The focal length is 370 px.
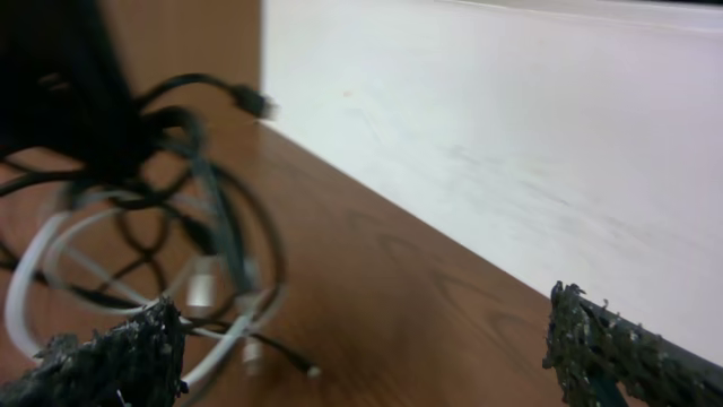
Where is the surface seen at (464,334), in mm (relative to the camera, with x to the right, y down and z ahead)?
(127, 158, 434)

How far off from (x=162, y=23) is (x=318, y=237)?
23.88 inches

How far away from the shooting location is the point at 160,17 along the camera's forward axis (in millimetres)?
777

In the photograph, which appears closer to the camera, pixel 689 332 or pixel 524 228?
pixel 689 332

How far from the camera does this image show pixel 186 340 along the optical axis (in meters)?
0.383

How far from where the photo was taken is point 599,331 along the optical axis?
0.247 feet

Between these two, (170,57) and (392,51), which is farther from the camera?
(170,57)

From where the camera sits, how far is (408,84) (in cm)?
62.0

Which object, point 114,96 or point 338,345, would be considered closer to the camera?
point 114,96

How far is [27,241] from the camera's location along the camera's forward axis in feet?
1.618

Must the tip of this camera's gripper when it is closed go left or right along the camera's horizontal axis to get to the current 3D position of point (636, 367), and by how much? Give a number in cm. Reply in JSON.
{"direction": "right", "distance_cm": 5.1}

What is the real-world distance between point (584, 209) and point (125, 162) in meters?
0.495

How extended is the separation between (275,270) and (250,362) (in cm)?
14.5

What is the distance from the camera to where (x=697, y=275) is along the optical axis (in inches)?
15.51

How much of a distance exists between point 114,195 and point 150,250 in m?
0.384

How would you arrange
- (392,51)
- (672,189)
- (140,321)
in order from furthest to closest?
(392,51) > (672,189) > (140,321)

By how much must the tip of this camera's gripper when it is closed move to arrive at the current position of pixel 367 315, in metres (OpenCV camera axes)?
(0.011, 0.103, 0.347)

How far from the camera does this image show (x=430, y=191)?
0.639m

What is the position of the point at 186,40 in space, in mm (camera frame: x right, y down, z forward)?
(-390, -367, 827)

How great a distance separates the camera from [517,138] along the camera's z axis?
1.651ft

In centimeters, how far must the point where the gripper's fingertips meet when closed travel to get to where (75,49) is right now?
15.0

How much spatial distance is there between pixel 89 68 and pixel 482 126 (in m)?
0.492

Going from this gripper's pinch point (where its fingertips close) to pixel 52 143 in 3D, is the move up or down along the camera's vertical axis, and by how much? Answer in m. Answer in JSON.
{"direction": "up", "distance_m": 0.058}

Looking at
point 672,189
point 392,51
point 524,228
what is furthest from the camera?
point 392,51

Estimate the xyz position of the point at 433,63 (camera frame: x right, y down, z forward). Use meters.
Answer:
(0.118, -0.216, 0.574)

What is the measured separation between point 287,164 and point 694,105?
662mm

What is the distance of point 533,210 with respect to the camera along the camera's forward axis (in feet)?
1.679
